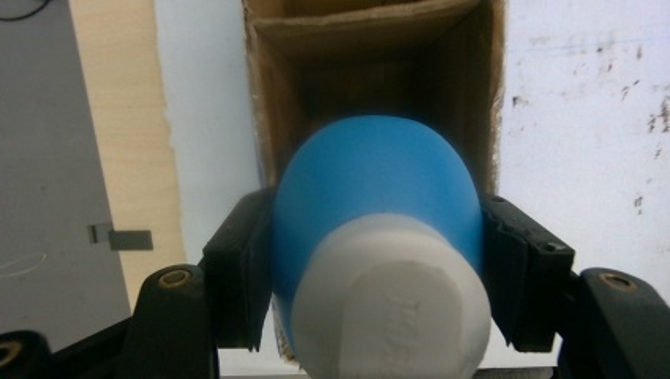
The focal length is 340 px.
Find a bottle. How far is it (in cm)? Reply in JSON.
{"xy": [383, 300], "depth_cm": 5.7}
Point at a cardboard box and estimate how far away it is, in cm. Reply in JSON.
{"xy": [436, 68], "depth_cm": 21.2}
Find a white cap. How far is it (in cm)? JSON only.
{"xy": [392, 319], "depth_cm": 5.6}
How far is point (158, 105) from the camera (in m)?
0.315
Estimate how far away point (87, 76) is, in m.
0.317
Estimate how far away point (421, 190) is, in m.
0.081
